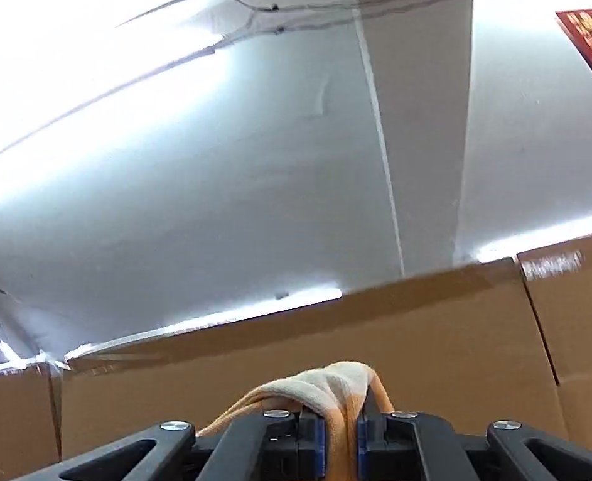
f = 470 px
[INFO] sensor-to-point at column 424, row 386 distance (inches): 15.9
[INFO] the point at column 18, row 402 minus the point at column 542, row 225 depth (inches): -60.7
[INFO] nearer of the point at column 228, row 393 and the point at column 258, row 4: point at column 228, row 393
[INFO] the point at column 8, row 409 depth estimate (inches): 21.9
